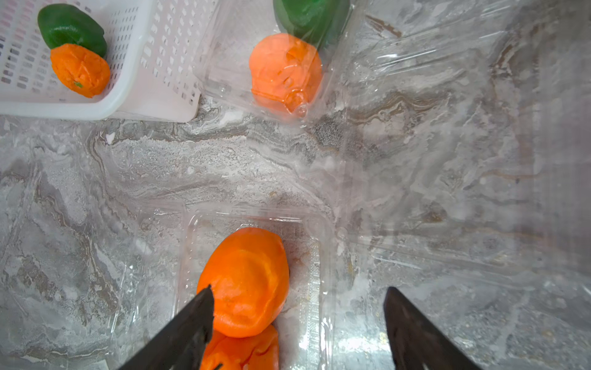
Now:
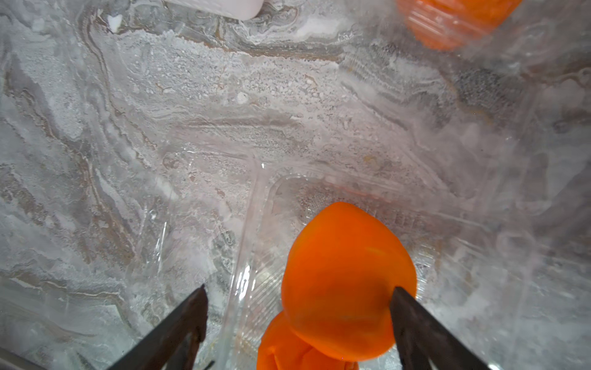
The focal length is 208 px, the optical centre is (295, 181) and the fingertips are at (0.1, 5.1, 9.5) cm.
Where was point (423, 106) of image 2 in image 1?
[298, 151]
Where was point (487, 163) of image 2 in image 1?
[342, 180]
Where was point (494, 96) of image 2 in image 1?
[336, 137]
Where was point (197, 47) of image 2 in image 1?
[161, 143]
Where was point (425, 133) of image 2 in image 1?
[303, 169]
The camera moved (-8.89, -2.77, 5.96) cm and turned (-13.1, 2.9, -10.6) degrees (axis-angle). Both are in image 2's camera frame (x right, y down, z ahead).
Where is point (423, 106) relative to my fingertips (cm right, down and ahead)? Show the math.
Same point in image 1: (298, 151)
Lens distortion: small
Corrected for the turn = (298, 151) rotated by (13.1, -2.9, 10.6) degrees = (298, 100)
Disparity in x = 298 − 423 = -125 px
Pixels from centre = 298 − 295 = 3 px
Depth = (focal length × move right − pixels from centre × move ahead) ÷ disparity = (208 × (-8.89) − 3 × 5.96) ÷ (-125) = (-1849.12 − 17.88) ÷ (-125) = -1867 ÷ (-125) = 14.9 cm
Right of the camera ≈ 9.2 cm
Down from the camera ≈ -5.1 cm
Offset = (right, down, depth) − fingertips = (9.2, -5.1, 14.9) − (0.1, 5.1, 9.5) = (9.1, -10.2, 5.4) cm
Between the fingers? no
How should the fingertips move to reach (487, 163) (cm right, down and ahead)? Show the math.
Same point in image 1: (342, 180)
Lens distortion: small
Corrected for the turn = (342, 180) rotated by (13.1, -2.9, 10.6) degrees = (336, 140)
Disparity in x = 336 − 487 = -151 px
Pixels from centre = 336 − 295 = 41 px
Depth = (focal length × move right − pixels from centre × move ahead) ÷ disparity = (208 × (-8.89) − 41 × 5.96) ÷ (-151) = (-1849.12 − 244.36) ÷ (-151) = -2093.48 ÷ (-151) = 13.9 cm
Right of the camera = (x − centre x) × depth ÷ focal length = (487 − 295) × 13.9 ÷ 208 = 12.8 cm
Down from the camera = (y − centre y) × depth ÷ focal length = (163 − 181) × 13.9 ÷ 208 = -1.2 cm
Offset = (right, down, depth) − fingertips = (12.8, -1.2, 13.9) − (0.1, 5.1, 9.5) = (12.7, -6.3, 4.4) cm
Between the fingers? no
